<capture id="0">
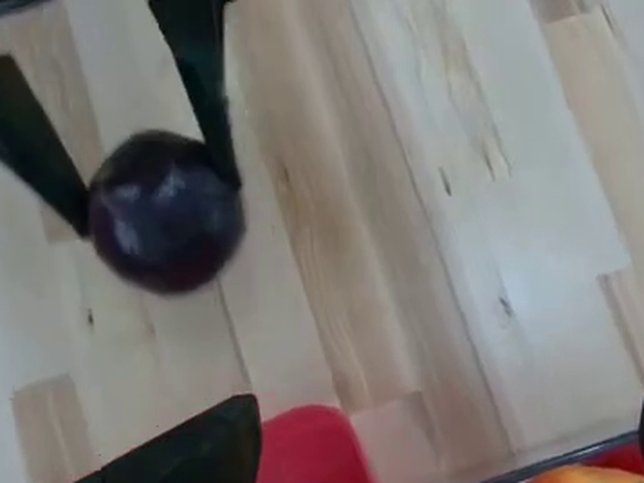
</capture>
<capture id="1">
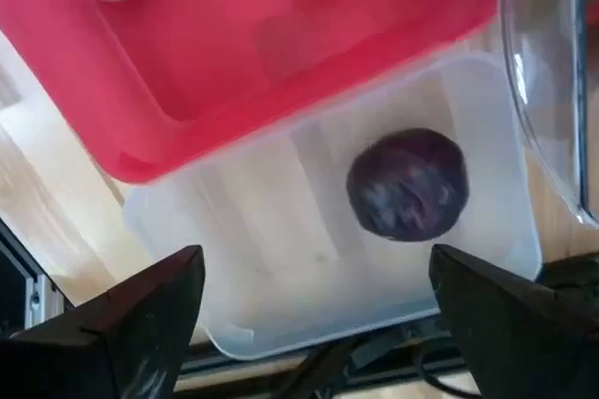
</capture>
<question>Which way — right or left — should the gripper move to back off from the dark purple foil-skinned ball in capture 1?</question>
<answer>Left</answer>
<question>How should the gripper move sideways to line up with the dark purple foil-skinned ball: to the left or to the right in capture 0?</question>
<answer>Left</answer>
